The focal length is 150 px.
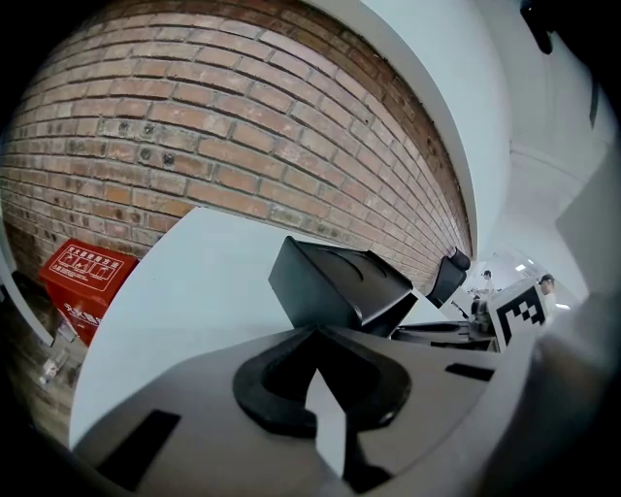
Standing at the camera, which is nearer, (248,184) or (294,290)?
(294,290)

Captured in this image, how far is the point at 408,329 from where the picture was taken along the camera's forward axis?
17.2 cm

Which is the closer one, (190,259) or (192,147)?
(190,259)

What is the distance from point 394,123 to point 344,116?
21.7 centimetres

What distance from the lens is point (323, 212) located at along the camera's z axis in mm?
483

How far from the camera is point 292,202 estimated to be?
429 millimetres

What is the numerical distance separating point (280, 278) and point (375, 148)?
1.721 feet

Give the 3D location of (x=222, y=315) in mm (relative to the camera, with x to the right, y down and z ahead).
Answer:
(-97, 71, 136)

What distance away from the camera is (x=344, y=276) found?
18.5cm

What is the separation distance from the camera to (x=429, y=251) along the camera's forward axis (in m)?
0.971

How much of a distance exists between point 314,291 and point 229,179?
36.9cm

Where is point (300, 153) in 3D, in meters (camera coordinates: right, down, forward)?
(-0.033, -0.270, 0.362)

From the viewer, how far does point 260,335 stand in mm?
138

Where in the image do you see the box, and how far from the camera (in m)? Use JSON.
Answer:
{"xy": [334, 286], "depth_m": 0.129}

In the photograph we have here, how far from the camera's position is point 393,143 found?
431 millimetres

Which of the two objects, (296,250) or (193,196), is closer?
(296,250)

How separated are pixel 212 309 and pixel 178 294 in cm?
4.4

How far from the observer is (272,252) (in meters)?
0.299
